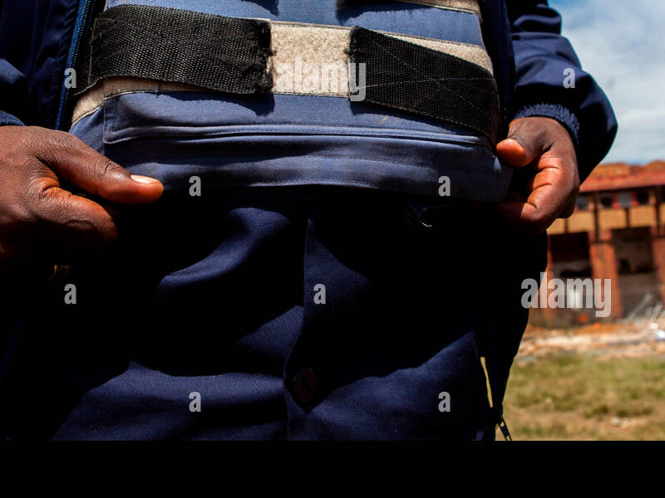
The blue vest cover at <288, 3> is more remote from the camera than the spot at pixel <49, 194> by 0.104 meters.
The navy trousers at <262, 324> lie at roughly 0.719 meters from the camera.
The image puts the black velcro strap at <183, 48> at a depth of 0.727 meters.
The spot at pixel <332, 113> lies at roughly 0.747 meters from the camera.
Going straight from the blue vest cover at <288, 3> to the navy trousers at <262, 324> covers 0.258 meters.
The depth of the spot at pixel <390, 304> is 0.750 meters.
Looking through the camera, the spot at pixel <192, 106> is about 0.722 meters away.
The distance of the black velcro strap at <183, 48> from the spot at pixel <192, 106> is about 0.046 meters.
